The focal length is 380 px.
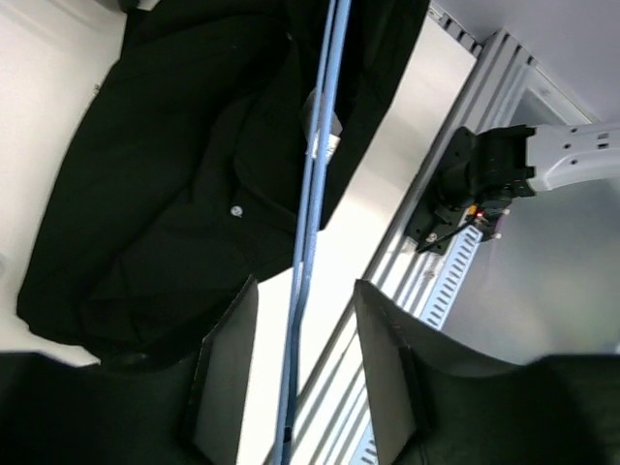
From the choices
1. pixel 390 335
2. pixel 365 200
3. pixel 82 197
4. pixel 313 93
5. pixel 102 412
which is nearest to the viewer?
pixel 102 412

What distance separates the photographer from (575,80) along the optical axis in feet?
2.10

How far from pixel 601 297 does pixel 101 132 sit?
0.78 metres

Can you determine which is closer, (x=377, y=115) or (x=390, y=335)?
(x=390, y=335)

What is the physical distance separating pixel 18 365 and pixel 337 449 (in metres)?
0.50

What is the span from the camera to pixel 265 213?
44.0cm

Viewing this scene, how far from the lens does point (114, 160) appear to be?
377mm

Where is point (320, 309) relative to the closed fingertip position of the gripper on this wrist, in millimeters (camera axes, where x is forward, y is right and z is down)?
(326, 13, 73)

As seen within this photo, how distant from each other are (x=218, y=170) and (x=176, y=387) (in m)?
0.37

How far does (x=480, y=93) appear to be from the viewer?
1.957 feet

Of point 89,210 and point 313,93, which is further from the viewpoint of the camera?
point 313,93

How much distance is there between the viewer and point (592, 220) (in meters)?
0.65

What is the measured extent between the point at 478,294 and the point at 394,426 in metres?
0.52

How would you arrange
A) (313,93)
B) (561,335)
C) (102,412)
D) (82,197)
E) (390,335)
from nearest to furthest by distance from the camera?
(102,412)
(390,335)
(82,197)
(313,93)
(561,335)

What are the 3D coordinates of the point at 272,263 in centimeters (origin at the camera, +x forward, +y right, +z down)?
(45.4, -4.7, 3.2)

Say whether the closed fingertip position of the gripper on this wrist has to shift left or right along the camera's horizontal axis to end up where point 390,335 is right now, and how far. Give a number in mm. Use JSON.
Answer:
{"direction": "right", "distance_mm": 21}

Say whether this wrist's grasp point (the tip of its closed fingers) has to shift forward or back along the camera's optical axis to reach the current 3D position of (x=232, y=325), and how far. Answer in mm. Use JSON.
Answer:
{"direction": "back", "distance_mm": 44}

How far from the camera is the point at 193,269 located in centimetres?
40.2

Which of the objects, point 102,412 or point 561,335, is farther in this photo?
point 561,335

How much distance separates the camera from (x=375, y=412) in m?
0.11

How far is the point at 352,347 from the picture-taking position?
0.48m

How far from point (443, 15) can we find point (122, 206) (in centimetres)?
57.5

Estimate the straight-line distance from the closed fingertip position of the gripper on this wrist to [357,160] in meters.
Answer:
0.28

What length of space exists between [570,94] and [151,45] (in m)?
0.68

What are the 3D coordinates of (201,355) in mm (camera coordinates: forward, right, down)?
(77, -22, 24)

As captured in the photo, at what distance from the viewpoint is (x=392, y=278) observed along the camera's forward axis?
0.51 metres

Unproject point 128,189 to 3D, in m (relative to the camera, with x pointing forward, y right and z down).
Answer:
(0.384, -0.187, -0.048)
